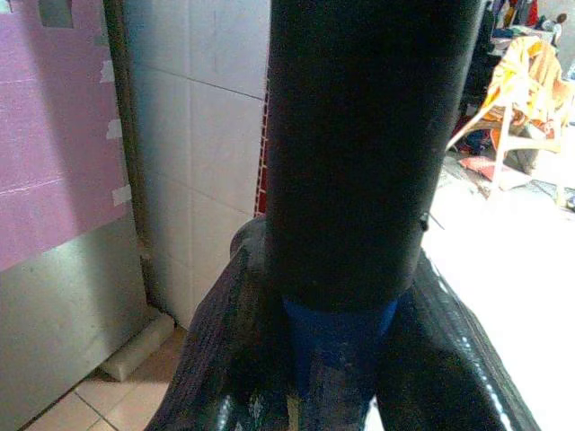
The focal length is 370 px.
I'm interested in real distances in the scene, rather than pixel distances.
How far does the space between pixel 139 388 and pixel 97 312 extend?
9.46 inches

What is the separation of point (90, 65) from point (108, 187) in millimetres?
219

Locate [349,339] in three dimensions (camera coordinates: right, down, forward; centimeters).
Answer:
(1.0, 2.1, 6.0)

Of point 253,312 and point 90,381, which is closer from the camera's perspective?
point 253,312

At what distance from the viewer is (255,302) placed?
0.06m

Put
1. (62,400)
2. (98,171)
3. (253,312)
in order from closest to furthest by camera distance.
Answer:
1. (253,312)
2. (98,171)
3. (62,400)

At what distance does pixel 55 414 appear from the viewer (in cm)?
82.0

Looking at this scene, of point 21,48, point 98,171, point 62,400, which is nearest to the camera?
point 21,48

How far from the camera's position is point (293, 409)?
0.07 m

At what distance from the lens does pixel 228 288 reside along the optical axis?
6.4 centimetres

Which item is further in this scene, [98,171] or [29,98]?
[98,171]

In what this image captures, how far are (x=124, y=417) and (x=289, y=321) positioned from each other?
97.5cm

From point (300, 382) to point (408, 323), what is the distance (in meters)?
0.02

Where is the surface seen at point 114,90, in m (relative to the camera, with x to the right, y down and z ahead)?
(-0.310, -0.213, 0.651)

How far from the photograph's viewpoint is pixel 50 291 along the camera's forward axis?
674mm

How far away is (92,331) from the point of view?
80.1cm

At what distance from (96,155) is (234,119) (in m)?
0.26

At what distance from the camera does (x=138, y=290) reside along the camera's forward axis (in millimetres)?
887

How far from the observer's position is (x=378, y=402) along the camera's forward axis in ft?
0.22

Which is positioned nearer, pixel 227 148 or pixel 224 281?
pixel 224 281

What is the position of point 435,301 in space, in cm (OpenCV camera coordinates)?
(2.5, 1.6, 6.2)

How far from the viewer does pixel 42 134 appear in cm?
56.4

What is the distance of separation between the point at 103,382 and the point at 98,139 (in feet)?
2.01
